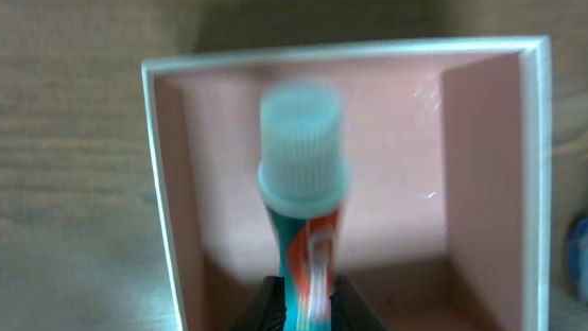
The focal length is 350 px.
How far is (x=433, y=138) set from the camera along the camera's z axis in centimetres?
26.3

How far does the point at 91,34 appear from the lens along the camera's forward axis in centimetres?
22.2

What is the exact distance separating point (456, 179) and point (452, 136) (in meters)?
0.031

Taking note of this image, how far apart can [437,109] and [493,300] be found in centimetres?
13.8

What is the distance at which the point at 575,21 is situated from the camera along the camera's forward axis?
0.889 ft

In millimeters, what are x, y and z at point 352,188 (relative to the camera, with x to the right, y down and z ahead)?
(44, 17, 258)

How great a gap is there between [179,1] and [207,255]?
0.570ft

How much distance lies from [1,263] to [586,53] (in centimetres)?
46.3

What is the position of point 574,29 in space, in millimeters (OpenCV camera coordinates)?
(226, -110, 272)

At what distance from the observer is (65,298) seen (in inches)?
9.32

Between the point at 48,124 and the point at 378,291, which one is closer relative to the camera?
the point at 48,124

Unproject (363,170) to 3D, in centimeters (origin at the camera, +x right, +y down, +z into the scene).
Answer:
(5.2, 0.4, 25.8)

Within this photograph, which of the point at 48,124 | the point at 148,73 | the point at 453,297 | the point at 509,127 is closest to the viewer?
the point at 148,73

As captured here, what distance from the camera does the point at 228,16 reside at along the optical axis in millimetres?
233

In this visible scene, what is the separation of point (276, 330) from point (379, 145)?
0.659 ft

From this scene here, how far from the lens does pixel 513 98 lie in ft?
0.598

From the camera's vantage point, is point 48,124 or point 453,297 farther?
point 453,297

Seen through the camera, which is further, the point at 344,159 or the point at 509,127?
the point at 344,159

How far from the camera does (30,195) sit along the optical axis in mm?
227

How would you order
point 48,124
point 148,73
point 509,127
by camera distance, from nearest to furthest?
1. point 148,73
2. point 509,127
3. point 48,124

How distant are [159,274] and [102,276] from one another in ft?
0.125

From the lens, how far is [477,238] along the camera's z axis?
0.743 feet

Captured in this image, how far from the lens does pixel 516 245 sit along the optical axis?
0.190 metres
